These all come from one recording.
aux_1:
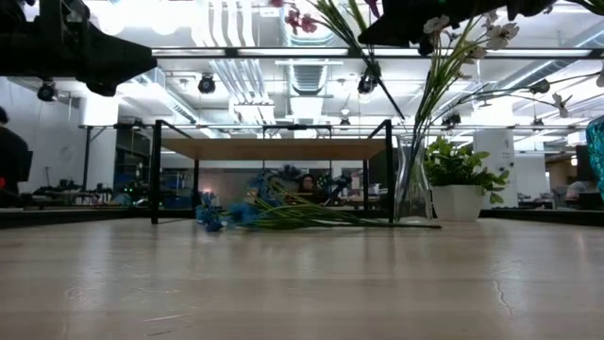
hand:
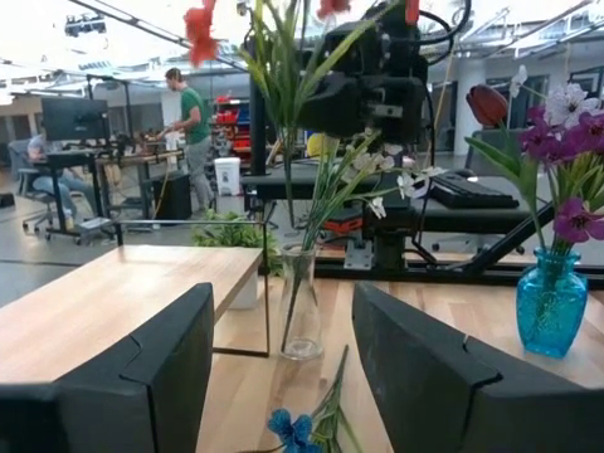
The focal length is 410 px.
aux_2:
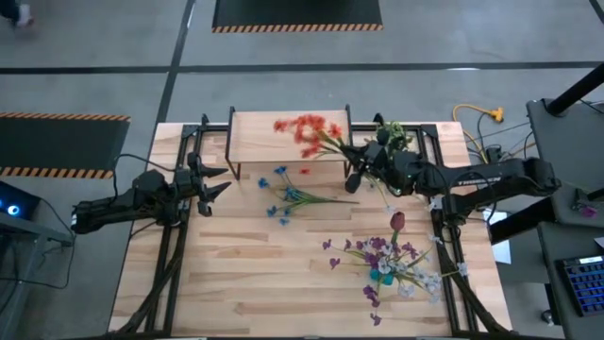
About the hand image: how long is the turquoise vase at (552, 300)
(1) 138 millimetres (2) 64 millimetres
(1) 138 millimetres
